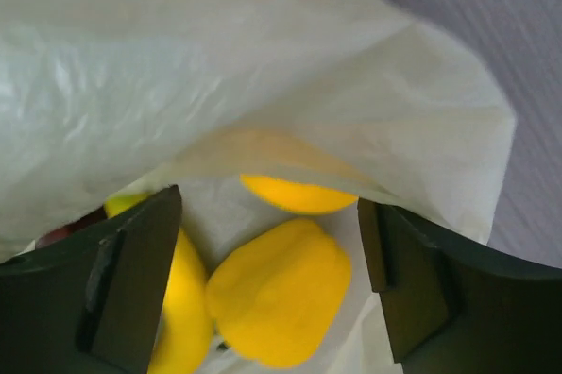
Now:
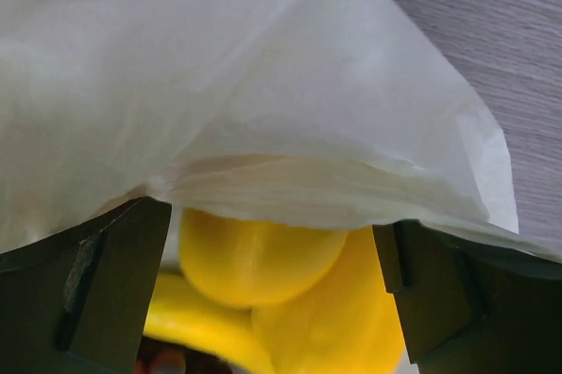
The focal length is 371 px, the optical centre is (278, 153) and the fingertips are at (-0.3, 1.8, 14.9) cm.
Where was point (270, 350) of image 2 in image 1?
[219, 309]
